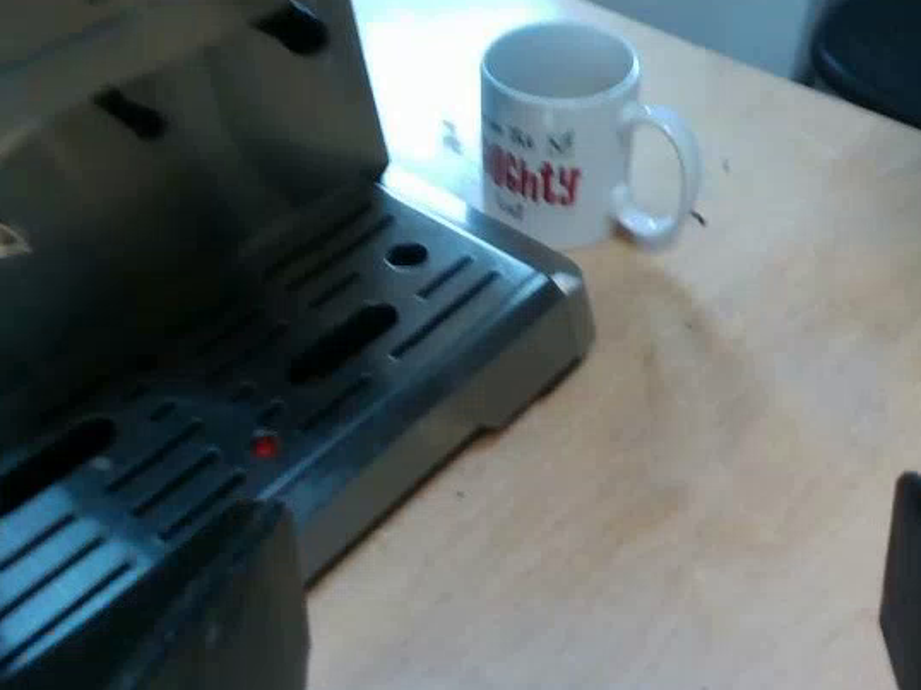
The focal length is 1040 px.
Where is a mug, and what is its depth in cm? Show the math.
Pixel: (557, 136)
Endpoints: (587, 22), (591, 243)
Apparent size = sqrt((591 - 587)^2 + (243 - 22)^2) = 221 px
Real size ≈ 11.4 cm
Distance = focal length * real size / apparent size = 1040 * 11.4 / 221 = 53.6 cm
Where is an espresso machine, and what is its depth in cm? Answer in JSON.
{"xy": [189, 153], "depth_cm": 40.6}
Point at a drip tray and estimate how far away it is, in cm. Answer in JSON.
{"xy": [343, 341], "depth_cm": 42.5}
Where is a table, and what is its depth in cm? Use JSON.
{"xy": [771, 410], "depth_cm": 47.8}
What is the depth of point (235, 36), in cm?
40.0
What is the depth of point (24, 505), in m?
0.361
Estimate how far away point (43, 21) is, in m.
0.226
